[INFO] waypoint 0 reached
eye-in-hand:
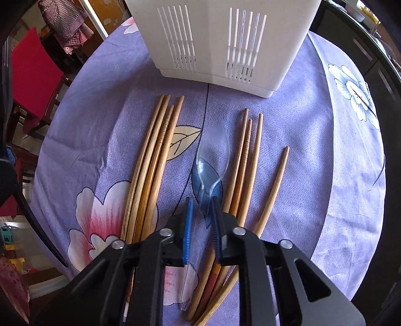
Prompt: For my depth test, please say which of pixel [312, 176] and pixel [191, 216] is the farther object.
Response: pixel [312, 176]

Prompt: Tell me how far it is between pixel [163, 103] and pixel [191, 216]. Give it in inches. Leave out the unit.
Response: 4.6

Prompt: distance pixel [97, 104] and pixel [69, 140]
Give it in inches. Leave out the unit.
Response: 2.6

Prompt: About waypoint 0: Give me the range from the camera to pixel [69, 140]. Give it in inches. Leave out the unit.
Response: 6.3

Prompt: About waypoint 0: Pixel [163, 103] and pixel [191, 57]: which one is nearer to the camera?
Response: pixel [191, 57]

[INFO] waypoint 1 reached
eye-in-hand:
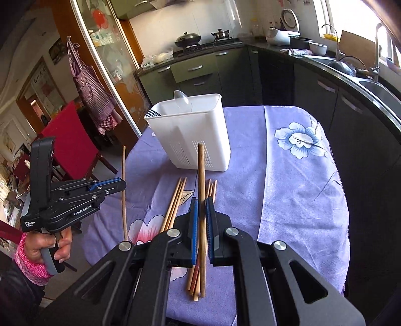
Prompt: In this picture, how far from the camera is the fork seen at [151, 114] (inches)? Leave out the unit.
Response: 11.3

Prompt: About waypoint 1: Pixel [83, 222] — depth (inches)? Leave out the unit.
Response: 51.0

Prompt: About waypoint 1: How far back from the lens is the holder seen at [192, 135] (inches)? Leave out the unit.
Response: 10.7

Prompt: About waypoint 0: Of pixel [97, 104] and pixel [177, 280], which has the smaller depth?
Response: pixel [177, 280]

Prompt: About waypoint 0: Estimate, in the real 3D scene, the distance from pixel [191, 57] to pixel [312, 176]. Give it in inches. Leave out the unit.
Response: 6.5

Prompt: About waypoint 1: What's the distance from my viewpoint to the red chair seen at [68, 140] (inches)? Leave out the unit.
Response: 34.2

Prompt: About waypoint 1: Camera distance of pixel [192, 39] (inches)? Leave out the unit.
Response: 52.2

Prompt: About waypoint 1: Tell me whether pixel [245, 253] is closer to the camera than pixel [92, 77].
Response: Yep

